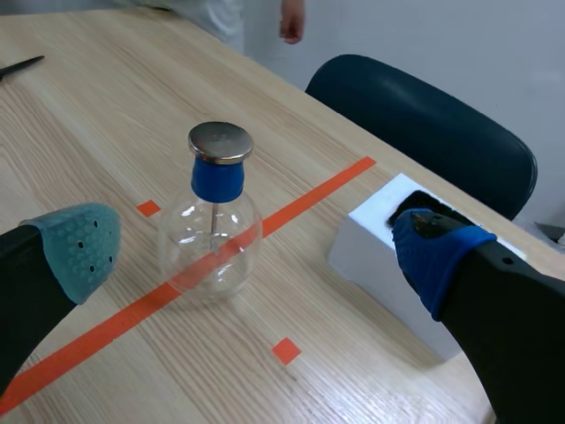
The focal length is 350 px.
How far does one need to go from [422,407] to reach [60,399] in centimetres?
29.0

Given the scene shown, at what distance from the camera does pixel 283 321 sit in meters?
0.328

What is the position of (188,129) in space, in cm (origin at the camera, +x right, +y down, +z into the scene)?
(-14.6, -11.8, 50.4)

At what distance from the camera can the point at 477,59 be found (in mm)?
1155

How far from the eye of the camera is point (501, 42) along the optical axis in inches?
43.55

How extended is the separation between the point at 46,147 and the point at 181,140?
16.3 cm

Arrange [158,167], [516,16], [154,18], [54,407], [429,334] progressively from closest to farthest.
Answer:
[54,407] → [429,334] → [158,167] → [154,18] → [516,16]

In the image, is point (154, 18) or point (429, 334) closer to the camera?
point (429, 334)

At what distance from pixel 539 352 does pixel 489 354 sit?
0.014 m

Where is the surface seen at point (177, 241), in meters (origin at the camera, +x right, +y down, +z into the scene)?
(-0.089, 0.025, 0.277)

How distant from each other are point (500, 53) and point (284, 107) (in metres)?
0.939

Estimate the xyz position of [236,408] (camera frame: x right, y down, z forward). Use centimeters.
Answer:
(-4.1, 15.6, 26.9)

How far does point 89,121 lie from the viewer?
0.472m

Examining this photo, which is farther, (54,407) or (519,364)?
(54,407)

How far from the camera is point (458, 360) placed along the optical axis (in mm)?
335

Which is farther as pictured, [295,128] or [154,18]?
[154,18]

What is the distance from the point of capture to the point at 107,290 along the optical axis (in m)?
0.314

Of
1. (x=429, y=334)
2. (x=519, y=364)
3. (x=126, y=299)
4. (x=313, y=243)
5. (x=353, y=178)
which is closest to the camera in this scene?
(x=519, y=364)

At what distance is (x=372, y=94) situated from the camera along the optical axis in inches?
24.99

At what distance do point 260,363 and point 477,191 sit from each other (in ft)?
1.473

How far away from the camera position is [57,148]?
0.423 m

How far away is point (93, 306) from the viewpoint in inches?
11.86

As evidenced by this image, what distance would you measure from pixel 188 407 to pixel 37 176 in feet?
1.014
